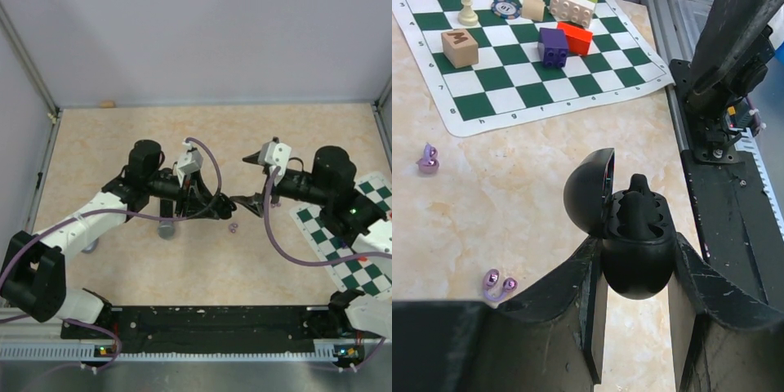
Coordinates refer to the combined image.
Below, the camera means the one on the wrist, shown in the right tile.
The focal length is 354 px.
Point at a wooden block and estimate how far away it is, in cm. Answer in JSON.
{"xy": [461, 48], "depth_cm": 40.9}
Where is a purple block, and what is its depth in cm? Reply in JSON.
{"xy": [552, 45], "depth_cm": 45.8}
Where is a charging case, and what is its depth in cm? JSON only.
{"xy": [634, 282], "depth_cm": 10.9}
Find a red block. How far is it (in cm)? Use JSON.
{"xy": [575, 36], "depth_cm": 48.9}
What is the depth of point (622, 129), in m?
0.468
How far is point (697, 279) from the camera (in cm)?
10.0
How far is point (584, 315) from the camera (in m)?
0.104
